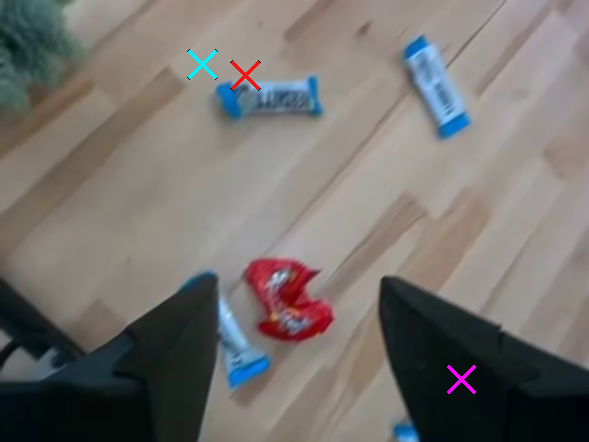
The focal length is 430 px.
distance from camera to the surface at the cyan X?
Around 35.2 centimetres.

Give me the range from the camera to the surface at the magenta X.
About 7.3 centimetres from the camera.

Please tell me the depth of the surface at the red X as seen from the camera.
36.3 centimetres.

